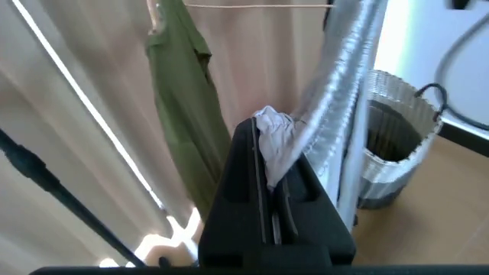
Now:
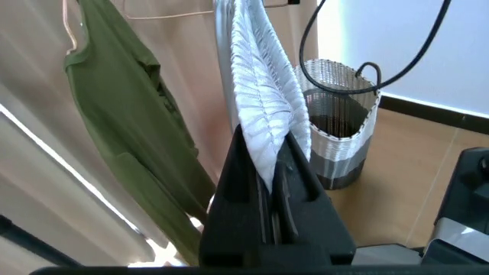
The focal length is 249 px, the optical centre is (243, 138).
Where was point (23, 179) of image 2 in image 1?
[71, 140]
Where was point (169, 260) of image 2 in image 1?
[184, 241]
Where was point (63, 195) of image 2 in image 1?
[102, 161]
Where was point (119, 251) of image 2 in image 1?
[142, 221]
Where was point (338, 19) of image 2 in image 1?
[407, 29]
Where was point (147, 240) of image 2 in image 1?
[168, 217]
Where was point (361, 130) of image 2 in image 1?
[410, 157]
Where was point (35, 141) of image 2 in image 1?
[87, 106]
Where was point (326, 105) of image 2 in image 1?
[373, 120]
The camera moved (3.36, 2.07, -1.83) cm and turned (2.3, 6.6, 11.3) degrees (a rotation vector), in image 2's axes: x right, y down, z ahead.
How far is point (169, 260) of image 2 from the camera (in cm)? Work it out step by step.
Same point in image 1: (184, 241)
Lens distortion: small
Without the rotation = (184, 241) rotated by (-2.3, -6.6, -11.3) degrees = (175, 269)
Shift in y = 269 - 260 = 9 px, too small to triangulate
Depth by eye ≈ 101.0 cm
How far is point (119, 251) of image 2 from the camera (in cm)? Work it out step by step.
Same point in image 1: (142, 221)
Lens distortion: small
Without the rotation = (142, 221) rotated by (-2.3, -6.6, -11.3) degrees = (126, 259)
Shift in y = 259 - 251 = 8 px, too small to triangulate
Depth by eye ≈ 86.0 cm
